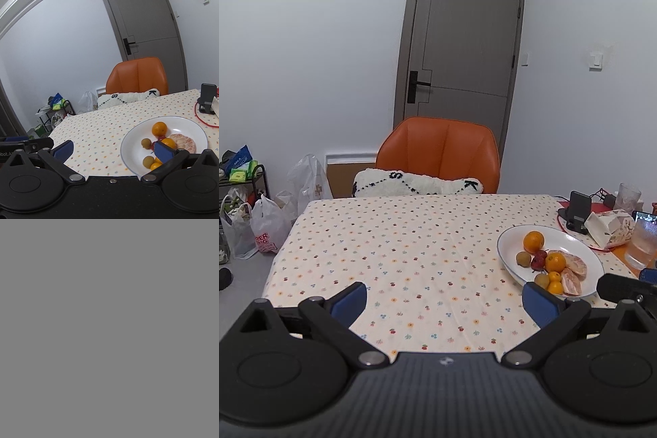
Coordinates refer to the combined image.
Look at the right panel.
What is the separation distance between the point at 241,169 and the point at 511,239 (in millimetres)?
1831

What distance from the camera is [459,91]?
5.453ft

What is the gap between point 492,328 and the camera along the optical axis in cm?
31.0

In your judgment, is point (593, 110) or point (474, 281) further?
point (593, 110)

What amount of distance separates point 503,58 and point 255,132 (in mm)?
1946

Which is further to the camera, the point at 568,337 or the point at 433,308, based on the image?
the point at 433,308

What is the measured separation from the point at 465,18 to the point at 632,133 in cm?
137.9

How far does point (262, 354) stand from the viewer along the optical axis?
50 millimetres

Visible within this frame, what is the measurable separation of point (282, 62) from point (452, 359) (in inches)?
77.06

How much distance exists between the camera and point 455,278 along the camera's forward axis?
1.295 feet

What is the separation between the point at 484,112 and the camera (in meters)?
1.785

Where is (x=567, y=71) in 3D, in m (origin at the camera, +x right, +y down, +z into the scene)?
(0.747, -0.866, 1.138)

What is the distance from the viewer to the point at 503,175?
1992 mm

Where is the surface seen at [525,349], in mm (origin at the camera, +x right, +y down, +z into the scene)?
(25, 38, 62)

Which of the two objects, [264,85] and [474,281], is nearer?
[474,281]

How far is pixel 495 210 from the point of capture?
2.054 ft

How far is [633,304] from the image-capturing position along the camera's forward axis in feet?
0.245
